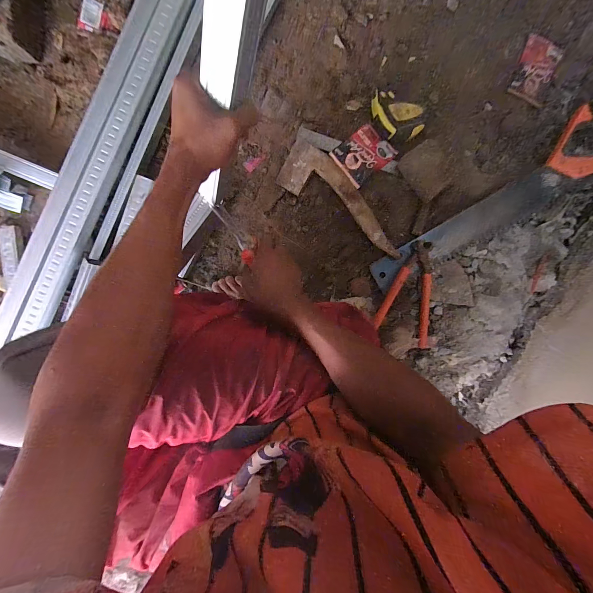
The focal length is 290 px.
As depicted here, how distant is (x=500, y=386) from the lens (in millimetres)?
596

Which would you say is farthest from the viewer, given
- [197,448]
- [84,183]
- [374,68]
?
[374,68]

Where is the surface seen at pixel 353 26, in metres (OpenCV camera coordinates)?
(0.109, -0.517, 0.564)

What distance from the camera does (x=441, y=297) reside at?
604 mm

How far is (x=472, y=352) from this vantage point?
0.611 m

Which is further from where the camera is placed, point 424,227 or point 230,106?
point 424,227

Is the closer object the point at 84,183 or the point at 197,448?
the point at 197,448

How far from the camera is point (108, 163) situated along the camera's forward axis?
1.732 ft

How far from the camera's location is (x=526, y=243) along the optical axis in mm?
589

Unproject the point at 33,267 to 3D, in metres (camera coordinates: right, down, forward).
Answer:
(-0.492, -0.055, 0.551)

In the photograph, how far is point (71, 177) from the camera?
0.523 m

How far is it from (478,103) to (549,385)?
0.548 metres

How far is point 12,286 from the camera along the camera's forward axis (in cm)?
56.0

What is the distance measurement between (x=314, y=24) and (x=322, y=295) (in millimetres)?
524

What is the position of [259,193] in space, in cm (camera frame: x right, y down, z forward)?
(-7.6, -21.2, 60.6)

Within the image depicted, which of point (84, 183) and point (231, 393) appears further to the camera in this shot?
point (84, 183)

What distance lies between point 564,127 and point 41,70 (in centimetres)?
101.9

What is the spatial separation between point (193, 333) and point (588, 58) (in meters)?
0.848

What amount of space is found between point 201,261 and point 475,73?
0.664m

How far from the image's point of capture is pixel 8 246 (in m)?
0.608

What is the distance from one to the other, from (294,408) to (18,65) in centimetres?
84.6

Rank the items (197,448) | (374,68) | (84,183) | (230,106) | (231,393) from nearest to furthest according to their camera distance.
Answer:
(230,106) < (231,393) < (197,448) < (84,183) < (374,68)

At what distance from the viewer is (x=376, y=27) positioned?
1.851 ft
